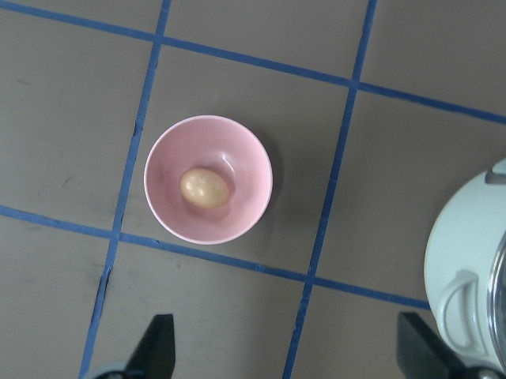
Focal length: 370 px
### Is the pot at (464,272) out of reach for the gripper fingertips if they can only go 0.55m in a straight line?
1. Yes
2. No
2

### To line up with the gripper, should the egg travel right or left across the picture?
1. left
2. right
2

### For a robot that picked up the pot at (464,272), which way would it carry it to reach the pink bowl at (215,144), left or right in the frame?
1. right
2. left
2

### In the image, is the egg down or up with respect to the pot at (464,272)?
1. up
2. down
1

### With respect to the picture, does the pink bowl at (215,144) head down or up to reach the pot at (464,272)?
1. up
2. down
2

